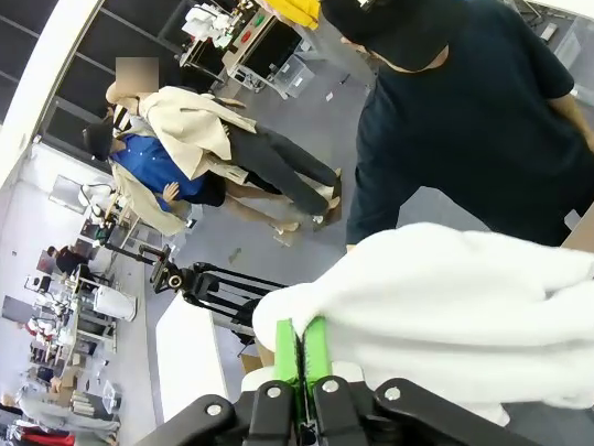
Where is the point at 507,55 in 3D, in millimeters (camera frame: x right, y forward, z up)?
(399, 640, 321)

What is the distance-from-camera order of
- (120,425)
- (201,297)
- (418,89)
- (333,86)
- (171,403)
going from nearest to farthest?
(418,89)
(201,297)
(171,403)
(333,86)
(120,425)

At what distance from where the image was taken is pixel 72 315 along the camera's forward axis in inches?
226.10

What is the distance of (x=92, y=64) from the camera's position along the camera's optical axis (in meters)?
5.531

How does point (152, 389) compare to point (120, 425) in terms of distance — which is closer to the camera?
point (152, 389)

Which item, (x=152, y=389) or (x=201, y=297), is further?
(x=152, y=389)

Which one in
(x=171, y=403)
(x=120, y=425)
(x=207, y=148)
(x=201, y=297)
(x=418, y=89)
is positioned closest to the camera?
(x=418, y=89)

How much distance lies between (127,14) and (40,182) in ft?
11.457

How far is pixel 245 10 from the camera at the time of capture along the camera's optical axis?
13.075 ft

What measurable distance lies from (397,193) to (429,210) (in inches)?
56.72

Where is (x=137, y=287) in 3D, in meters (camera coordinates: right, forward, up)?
(-2.554, 5.961, -1.032)

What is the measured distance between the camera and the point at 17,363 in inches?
224.44

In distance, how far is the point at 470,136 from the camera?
741mm

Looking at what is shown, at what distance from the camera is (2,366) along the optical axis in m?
5.467

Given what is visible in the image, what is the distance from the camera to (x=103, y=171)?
679.0cm

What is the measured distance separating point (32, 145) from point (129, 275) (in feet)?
9.696

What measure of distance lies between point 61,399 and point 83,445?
2328 millimetres

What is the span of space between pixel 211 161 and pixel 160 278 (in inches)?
45.53

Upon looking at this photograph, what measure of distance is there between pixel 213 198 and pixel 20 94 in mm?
4910

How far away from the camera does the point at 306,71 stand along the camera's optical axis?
3.902 m

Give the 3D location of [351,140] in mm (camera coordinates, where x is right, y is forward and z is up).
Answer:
(413, 3001, 636)

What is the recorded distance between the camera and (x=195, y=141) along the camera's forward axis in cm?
206.0
